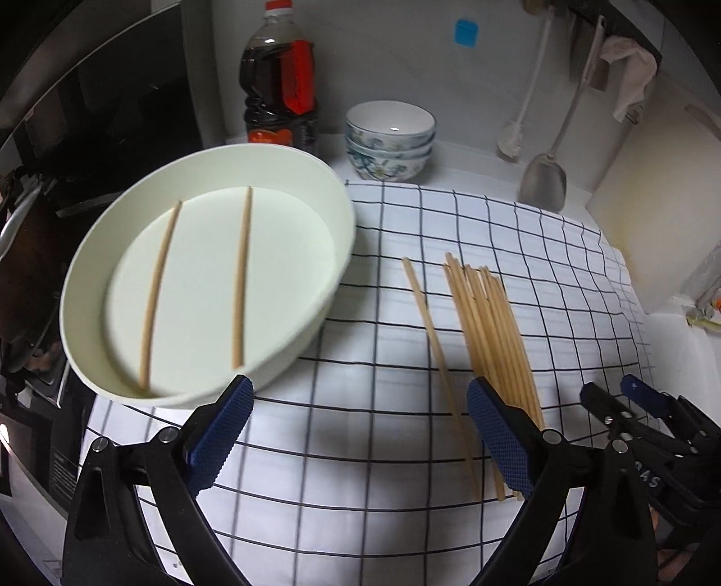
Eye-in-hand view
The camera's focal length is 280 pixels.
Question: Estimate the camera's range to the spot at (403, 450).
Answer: 0.183 metres

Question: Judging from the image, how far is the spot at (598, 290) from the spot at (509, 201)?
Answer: 0.188 metres

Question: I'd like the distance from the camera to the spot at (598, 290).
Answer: 0.292 metres

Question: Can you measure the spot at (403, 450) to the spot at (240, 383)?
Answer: 0.141 metres

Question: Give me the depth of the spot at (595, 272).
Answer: 0.314 metres

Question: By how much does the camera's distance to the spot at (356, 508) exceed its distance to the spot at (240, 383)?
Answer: 0.059 metres

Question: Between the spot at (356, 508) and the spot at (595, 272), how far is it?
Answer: 0.444 metres

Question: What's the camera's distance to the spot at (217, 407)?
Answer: 0.080 metres

